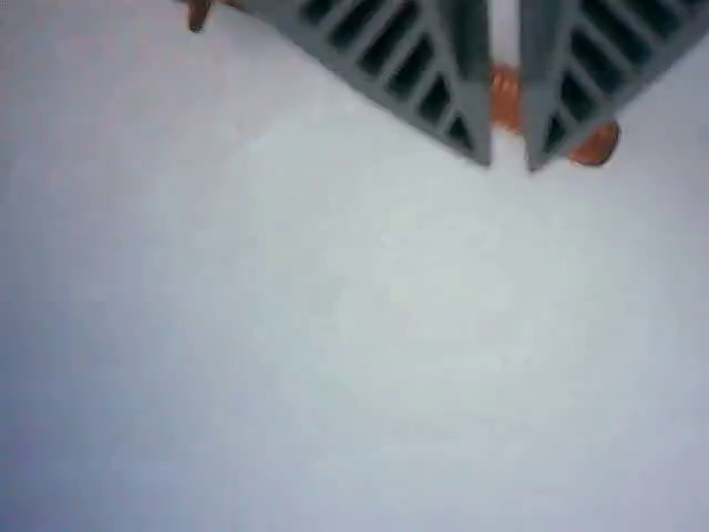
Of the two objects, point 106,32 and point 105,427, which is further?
point 106,32

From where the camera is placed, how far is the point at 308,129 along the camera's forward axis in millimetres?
217

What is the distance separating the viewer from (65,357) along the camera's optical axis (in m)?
0.172

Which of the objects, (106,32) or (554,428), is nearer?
(554,428)

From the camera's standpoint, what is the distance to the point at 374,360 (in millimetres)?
173

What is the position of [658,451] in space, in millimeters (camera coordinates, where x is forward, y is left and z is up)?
(162, -102, -62)

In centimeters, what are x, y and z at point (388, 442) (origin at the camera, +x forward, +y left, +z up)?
(16.2, -1.5, -5.9)

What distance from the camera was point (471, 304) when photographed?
183 mm

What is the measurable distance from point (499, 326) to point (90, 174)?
0.169 m

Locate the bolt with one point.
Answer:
(506,99)

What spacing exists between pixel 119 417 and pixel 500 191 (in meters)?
0.163

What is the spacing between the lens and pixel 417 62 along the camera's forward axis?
2.71 inches

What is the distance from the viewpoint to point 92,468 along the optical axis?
15.6 cm

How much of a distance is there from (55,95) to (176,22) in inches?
2.53

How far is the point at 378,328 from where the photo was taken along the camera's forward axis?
178 mm

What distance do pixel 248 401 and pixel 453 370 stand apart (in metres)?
0.070

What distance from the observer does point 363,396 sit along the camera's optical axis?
0.168 metres
